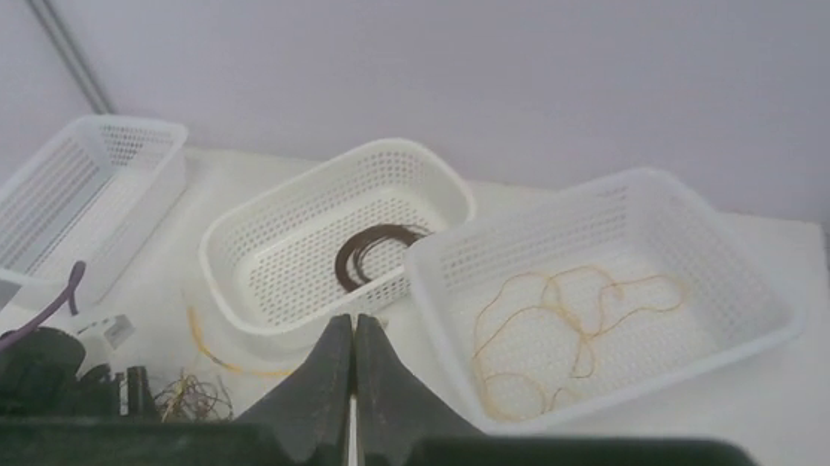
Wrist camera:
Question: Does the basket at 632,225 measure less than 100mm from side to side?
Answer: no

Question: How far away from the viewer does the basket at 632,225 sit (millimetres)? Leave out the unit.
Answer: 749

